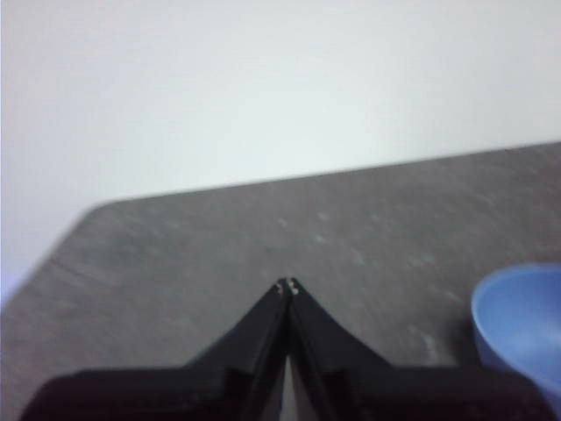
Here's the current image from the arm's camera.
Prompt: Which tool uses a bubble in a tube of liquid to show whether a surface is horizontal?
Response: A spirit level

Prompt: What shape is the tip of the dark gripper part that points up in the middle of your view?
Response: A narrow, tapering point

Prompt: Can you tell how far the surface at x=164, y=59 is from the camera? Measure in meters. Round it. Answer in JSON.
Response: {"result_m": 0.71}

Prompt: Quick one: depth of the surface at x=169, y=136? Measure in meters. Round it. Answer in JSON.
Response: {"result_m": 0.77}

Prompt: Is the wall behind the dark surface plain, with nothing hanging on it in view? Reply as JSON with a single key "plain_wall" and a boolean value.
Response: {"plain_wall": true}

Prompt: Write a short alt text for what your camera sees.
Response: Blue container on a dark speckled surface, near a gripper

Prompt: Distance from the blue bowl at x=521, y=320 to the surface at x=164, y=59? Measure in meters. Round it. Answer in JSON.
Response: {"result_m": 0.67}

